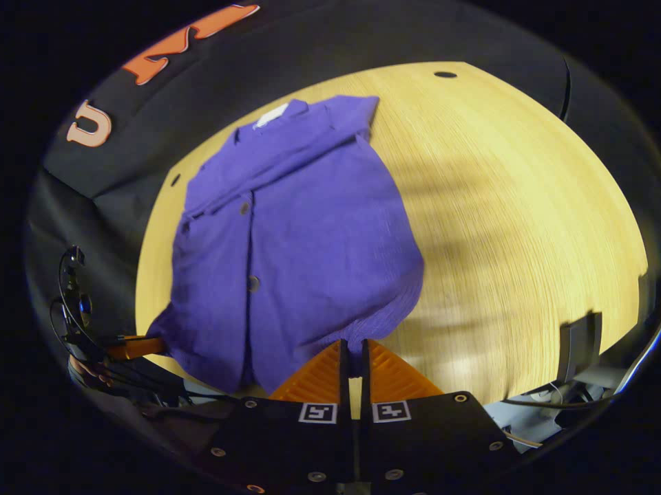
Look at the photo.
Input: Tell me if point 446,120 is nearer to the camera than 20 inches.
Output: Yes
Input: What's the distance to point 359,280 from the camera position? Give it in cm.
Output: 19.2 centimeters
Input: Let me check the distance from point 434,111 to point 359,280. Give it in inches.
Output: 12.0 inches
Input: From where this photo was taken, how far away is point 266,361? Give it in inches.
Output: 7.7 inches
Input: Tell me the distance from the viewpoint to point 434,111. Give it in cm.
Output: 24.8 centimeters
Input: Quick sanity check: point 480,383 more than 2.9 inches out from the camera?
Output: Yes
